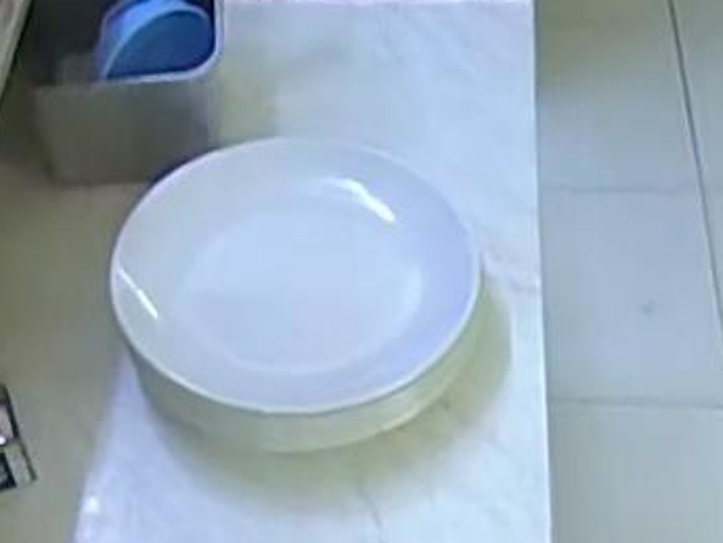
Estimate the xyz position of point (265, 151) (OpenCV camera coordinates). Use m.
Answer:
(-0.067, -0.083, 0.922)

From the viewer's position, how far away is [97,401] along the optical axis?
2.871 ft

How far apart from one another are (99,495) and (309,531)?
13.6 cm

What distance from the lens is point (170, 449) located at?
0.843m

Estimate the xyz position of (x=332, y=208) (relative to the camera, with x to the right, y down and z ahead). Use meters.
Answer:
(-0.020, -0.042, 0.886)

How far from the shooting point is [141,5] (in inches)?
38.13

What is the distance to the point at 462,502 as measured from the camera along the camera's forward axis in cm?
81.5

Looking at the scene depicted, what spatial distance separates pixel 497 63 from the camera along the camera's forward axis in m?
1.180

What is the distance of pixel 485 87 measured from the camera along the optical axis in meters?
1.197

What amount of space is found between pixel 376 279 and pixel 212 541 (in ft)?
0.653

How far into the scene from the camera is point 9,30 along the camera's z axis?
29.79 inches

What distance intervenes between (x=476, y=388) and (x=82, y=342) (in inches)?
10.70

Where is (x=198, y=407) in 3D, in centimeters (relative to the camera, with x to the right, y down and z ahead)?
(-10.4, 8.6, 83.1)

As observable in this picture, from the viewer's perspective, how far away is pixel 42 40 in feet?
2.893

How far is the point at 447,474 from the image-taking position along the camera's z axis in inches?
32.37

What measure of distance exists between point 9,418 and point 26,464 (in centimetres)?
3.8

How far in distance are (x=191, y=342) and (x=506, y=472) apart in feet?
0.698

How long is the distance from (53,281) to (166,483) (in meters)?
0.175
